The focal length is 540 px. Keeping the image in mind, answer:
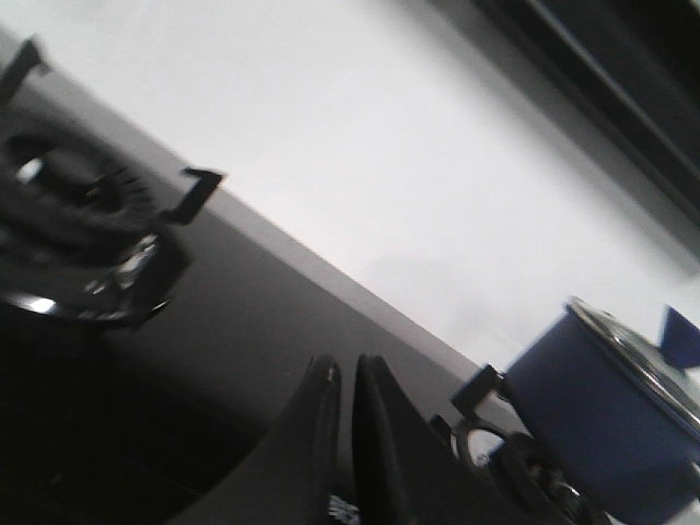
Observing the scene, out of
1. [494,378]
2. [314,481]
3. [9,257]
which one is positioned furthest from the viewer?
[494,378]

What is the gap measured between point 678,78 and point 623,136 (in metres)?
0.07

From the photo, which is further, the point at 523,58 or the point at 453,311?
the point at 453,311

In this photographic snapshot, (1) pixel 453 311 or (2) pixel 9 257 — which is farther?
(1) pixel 453 311

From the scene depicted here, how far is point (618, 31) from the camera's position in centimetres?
50.0

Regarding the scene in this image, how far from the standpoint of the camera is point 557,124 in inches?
23.46

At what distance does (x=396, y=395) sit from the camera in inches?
3.63

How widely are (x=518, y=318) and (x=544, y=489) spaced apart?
0.30 m

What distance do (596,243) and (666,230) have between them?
0.280 feet

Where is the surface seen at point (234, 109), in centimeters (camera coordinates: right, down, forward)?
(-12.0, -13.5, 55.7)

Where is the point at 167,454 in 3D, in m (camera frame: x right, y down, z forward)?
(-0.082, 0.096, 0.244)

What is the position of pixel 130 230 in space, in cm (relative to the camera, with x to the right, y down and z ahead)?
(-12.3, -0.6, 30.4)

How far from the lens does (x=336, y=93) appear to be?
55.9 cm

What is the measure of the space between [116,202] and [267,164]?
264 millimetres

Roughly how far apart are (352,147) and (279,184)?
0.295 feet

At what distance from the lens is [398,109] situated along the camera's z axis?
572mm

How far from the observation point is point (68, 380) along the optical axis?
240 millimetres

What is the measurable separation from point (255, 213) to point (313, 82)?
0.15 meters

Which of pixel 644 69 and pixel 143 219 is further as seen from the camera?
pixel 644 69

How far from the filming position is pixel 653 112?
0.54 metres

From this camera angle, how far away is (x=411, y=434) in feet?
0.26

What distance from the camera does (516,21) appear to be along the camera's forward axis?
1.635ft

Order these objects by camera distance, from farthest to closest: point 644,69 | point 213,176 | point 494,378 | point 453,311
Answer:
point 453,311 > point 644,69 > point 494,378 > point 213,176
